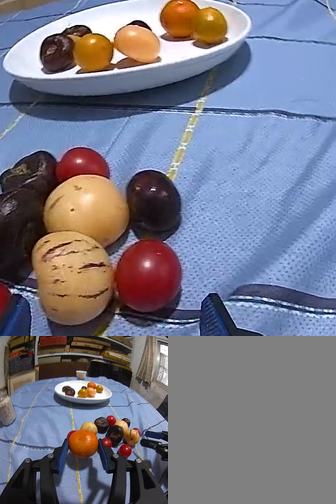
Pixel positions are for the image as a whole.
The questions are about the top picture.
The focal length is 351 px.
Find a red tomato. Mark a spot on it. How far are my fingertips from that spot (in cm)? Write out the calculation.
Where the fingertips would meet: at (119, 308), depth ≈ 12.9 cm
Red tomato: at (147, 275), depth ≈ 13.8 cm
Forward = object depth − fingertip depth = 13.8 − 12.9 = 0.9 cm
Right of the fingertips ≈ 1.1 cm
Down from the fingertips ≈ -1.1 cm
Total distance = √(forward² + right² + down²) = √(0.9² + 1.1² + (-1.1)²) = 1.8 cm
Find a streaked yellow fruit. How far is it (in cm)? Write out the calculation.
Position in the image: (74, 278)
Opposite edges: (64, 231), (84, 323)
Size in pixels = √((84 − 64)² + (323 − 231)²) = 94 px
True size ≈ 3.8 cm
Depth = focal length × true size ÷ size in pixels = 351 × 3.8 ÷ 94 = 14.2 cm
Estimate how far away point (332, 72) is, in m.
0.258
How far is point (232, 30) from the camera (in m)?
0.307
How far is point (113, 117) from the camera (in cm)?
26.7
